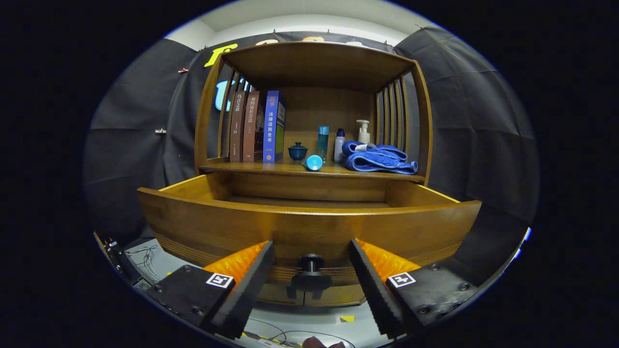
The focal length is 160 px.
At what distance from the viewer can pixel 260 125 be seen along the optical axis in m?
0.48

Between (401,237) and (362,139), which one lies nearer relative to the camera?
(401,237)

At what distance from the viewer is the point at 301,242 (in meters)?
0.14

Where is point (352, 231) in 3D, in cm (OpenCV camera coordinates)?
(3.8, 5.7, 14.3)

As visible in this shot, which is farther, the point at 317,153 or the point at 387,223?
the point at 317,153

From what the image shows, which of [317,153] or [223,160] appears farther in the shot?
[317,153]

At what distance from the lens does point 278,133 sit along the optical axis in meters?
0.50

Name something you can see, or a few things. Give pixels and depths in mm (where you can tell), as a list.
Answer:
- dark knob (311,271)
- drawer (309,220): 139 mm
- blue towel (379,158): 333 mm
- worktop (271,168): 320 mm

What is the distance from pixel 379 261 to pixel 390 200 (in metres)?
0.37

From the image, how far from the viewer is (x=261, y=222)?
0.454ft

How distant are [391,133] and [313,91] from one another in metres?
0.38

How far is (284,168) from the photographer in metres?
0.32

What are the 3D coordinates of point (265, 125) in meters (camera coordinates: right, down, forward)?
(-0.146, -0.192, 0.445)

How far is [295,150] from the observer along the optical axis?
0.51 m

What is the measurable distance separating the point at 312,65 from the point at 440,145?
78.6cm

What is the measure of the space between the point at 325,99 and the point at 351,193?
447 millimetres

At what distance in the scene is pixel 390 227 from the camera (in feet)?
0.47

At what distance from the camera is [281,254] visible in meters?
0.15
